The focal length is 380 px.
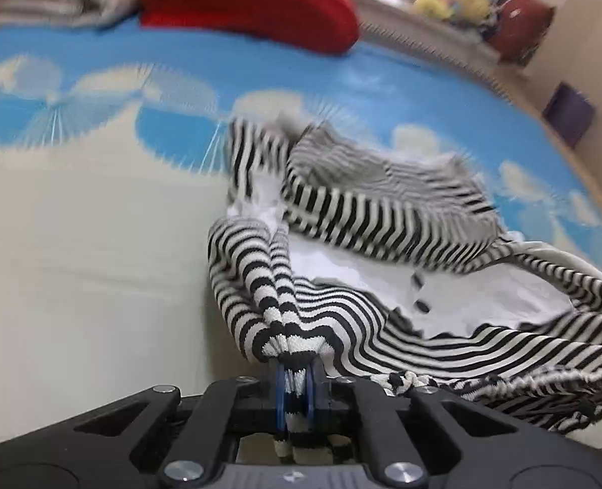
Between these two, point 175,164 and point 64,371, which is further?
point 175,164

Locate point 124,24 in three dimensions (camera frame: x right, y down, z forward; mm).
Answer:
(-435, -555, 737)

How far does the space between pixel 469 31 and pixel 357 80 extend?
890 millimetres

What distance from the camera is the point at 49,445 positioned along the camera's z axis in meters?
0.055

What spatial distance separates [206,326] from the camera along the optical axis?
33.6 cm

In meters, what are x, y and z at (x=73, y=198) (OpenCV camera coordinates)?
(-0.270, -0.059, 0.384)

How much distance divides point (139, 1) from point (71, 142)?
550 mm

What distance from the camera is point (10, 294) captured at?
0.940 ft

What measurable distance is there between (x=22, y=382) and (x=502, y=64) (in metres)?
1.791

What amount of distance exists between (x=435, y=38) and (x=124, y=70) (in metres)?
1.201

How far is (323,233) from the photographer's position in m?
0.376

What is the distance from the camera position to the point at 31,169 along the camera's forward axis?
39.1 cm

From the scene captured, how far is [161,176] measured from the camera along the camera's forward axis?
0.447 meters

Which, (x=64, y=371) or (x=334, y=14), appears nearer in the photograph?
(x=64, y=371)

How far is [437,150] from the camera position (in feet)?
2.332

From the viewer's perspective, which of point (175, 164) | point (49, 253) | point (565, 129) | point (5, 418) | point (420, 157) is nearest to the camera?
point (5, 418)

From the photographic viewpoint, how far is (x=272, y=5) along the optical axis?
0.767 metres

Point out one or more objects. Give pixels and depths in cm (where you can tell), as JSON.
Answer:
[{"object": "striped garment", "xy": [409, 249]}, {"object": "bed", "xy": [57, 264], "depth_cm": 32.6}]
